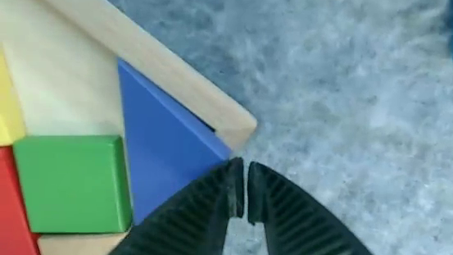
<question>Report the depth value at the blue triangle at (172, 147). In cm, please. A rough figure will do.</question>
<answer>12 centimetres</answer>
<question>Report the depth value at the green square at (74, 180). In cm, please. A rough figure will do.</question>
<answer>13 centimetres</answer>
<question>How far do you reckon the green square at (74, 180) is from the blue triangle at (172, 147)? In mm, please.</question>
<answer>37 millimetres</answer>
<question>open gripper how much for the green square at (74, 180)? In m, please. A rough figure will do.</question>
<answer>0.04 metres</answer>
